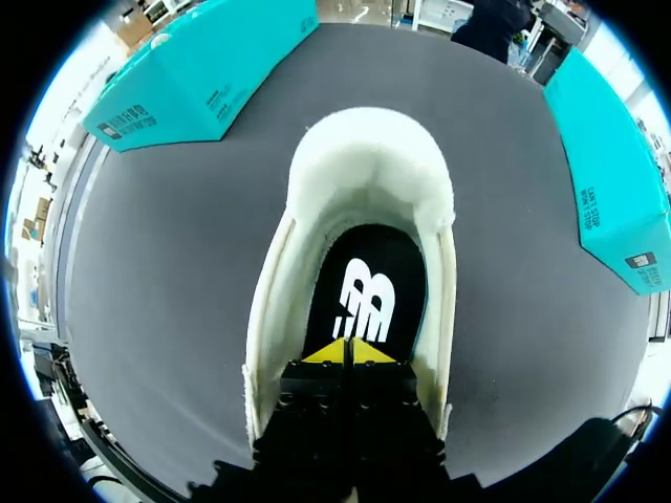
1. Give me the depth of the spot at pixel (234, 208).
6.7 inches
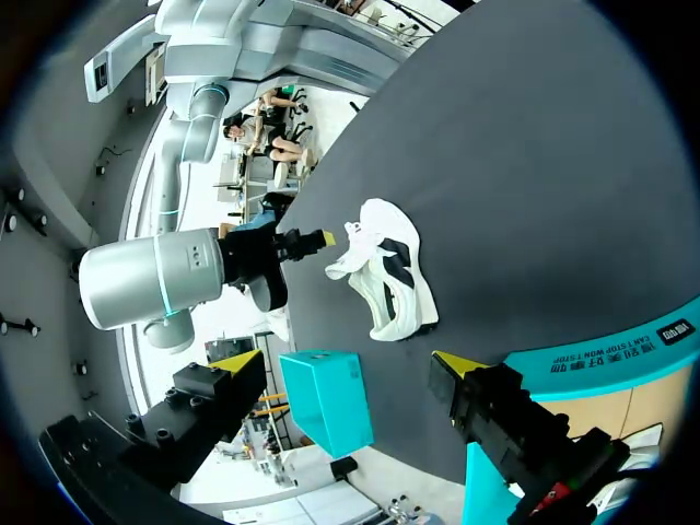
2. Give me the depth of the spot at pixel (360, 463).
78.7 inches
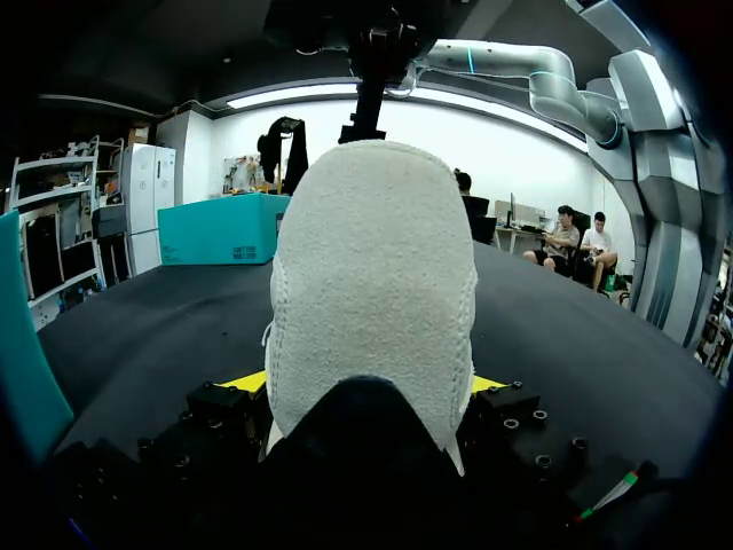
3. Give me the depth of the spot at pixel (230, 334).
7.6 inches
